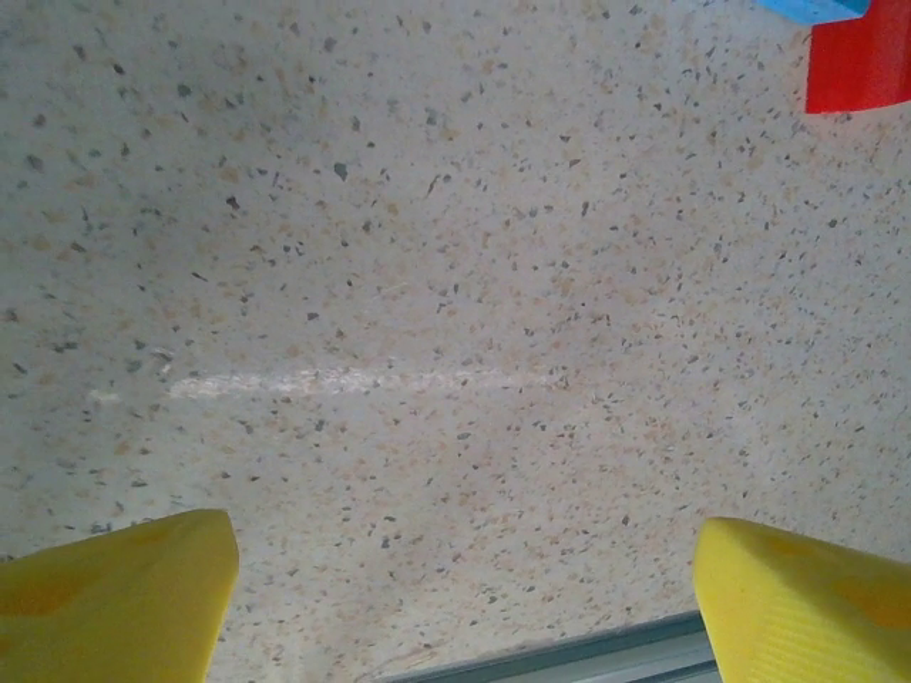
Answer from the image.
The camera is 149 millimeters above the work surface.
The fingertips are 81 millimeters off the work surface.
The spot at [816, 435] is 0 millimeters above the work surface.
